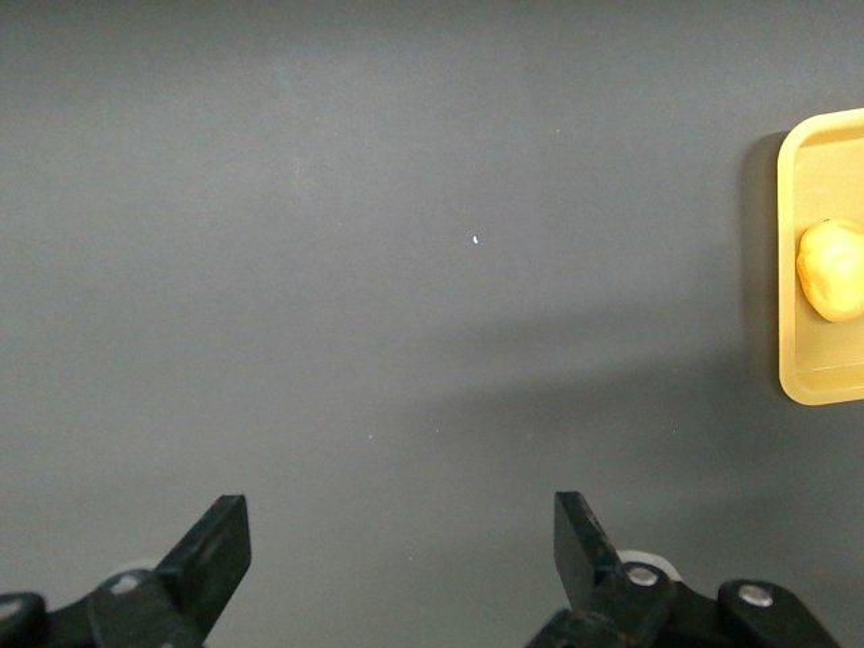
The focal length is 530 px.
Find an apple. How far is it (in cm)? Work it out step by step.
Position in the image: (829, 263)
Opposite edges: (830, 219), (830, 320)
Apparent size = 320 - 219 = 101 px
True size ≈ 9.1 cm
Distance from the camera = focal length × true size / apparent size = 530 × 9.1 / 101 = 47.8 cm
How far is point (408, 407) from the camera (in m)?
0.52
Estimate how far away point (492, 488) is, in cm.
54.2
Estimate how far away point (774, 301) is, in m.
0.50
